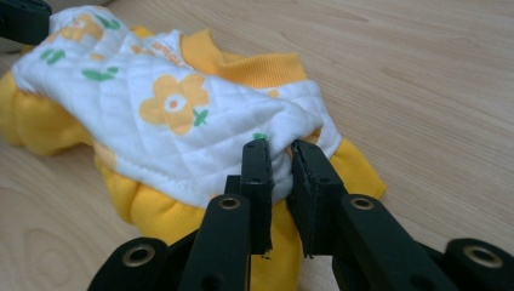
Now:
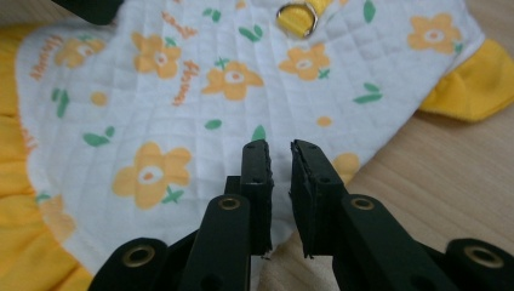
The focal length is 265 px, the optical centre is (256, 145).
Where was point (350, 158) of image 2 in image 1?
hidden
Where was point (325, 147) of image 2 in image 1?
hidden
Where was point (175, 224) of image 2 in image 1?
hidden
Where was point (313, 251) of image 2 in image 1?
on the gripper
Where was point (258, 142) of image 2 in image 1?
on the gripper
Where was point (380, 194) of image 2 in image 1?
hidden
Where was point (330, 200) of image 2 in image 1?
on the gripper
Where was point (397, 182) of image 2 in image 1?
hidden
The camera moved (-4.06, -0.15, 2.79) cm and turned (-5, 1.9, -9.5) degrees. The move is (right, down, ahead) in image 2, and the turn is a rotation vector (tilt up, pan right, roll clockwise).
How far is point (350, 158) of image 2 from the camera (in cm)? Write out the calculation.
Same point in image 1: hidden, so can't triangulate
Estimated depth ≈ 9.3 cm
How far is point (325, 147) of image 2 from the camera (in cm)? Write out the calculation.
Same point in image 1: hidden, so can't triangulate
Estimated depth ≈ 9.5 cm
